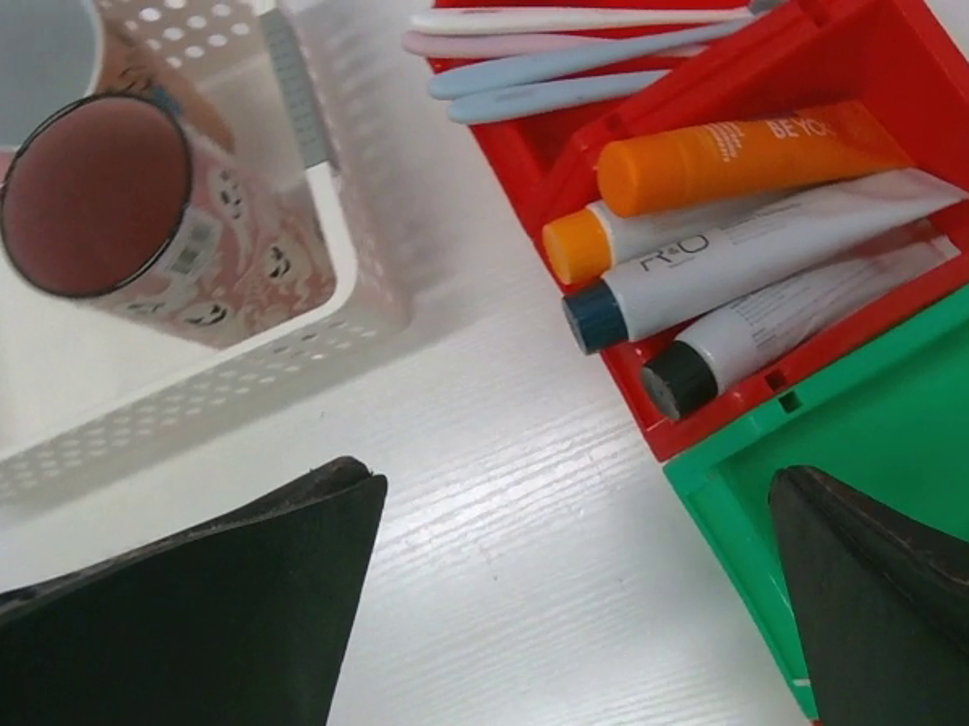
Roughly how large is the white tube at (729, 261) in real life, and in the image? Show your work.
Actual size ≈ 16.9 cm
Edges: (572, 325), (938, 179)
Size in the image = √((938 − 572)² + (325 − 179)²) = 394 px
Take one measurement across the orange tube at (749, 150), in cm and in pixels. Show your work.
Actual size ≈ 2.8 cm
Edges: (745, 122), (757, 192)
Size in the image = √((757 − 745)² + (192 − 122)²) = 71 px
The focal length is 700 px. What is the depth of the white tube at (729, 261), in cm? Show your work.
Depth = focal length × actual size ÷ size in the image = 700 × 16.9 ÷ 394 = 30.0 cm
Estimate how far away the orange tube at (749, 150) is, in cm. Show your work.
Depth = focal length × actual size ÷ size in the image = 700 × 2.8 ÷ 71 = 27.6 cm
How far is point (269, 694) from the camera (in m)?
0.097
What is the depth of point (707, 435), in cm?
28.1
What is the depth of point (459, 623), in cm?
34.8
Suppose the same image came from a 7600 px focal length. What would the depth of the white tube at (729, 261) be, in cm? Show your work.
Depth = focal length × actual size ÷ size in the image = 7600 × 16.9 ÷ 394 = 326.0 cm
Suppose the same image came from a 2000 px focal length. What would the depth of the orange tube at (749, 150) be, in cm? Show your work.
Depth = focal length × actual size ÷ size in the image = 2000 × 2.8 ÷ 71 = 78.9 cm
